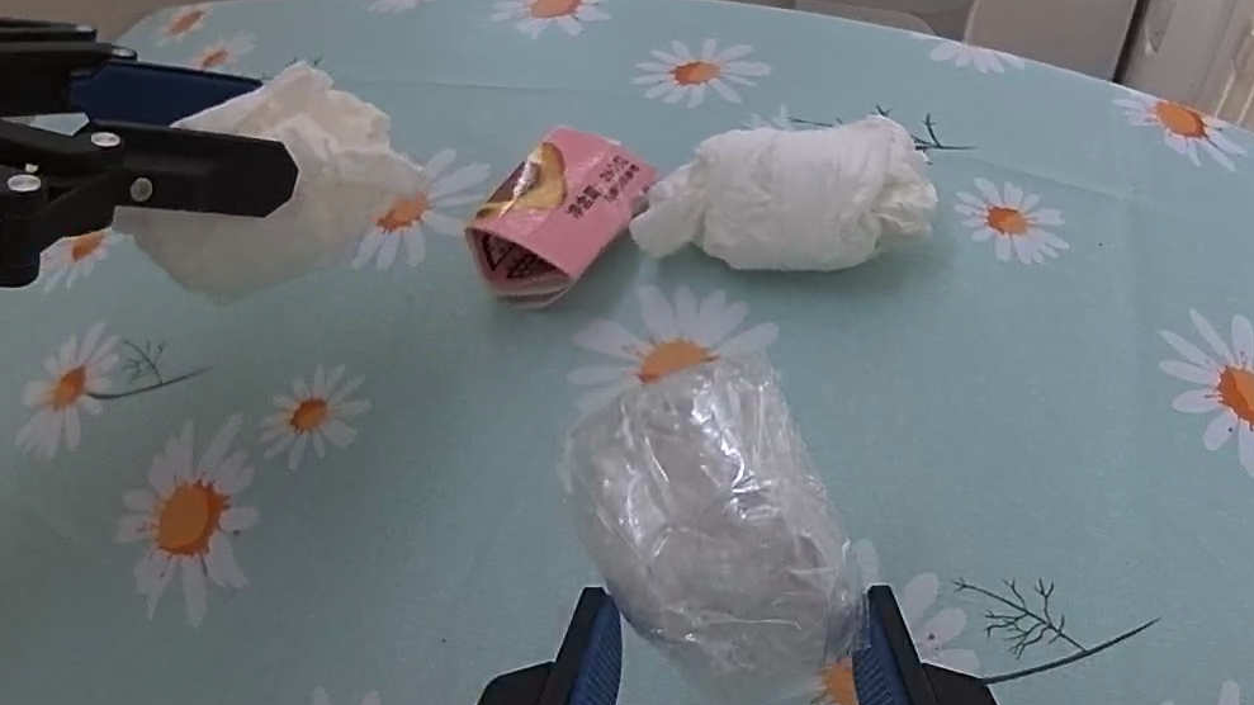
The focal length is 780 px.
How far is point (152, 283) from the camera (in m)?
0.26
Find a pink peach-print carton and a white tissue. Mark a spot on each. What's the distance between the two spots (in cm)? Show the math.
Pink peach-print carton: pixel (575, 193), depth ≈ 23.3 cm
White tissue: pixel (772, 199), depth ≈ 21.3 cm
Gap in the image plane ≈ 6.0 cm
Depth gap = 23.3 − 21.3 = 2.0 cm
Total distance = √(gap in the image plane² + depth gap²) = √(6.0² + 2.0²) = 6.3 cm
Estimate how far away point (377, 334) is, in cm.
23.5
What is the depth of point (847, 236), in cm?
21.6
